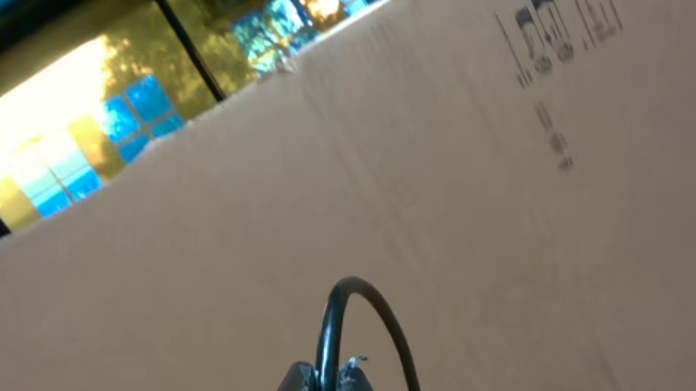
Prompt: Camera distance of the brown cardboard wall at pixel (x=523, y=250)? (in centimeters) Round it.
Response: 52 centimeters.

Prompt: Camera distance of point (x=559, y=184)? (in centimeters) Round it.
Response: 52 centimeters.

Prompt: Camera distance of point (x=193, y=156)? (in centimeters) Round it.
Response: 49 centimeters.

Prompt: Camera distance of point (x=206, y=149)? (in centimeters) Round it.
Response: 49 centimeters.

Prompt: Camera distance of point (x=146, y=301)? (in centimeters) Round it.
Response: 51 centimeters.

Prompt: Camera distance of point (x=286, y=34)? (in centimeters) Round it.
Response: 240 centimeters.

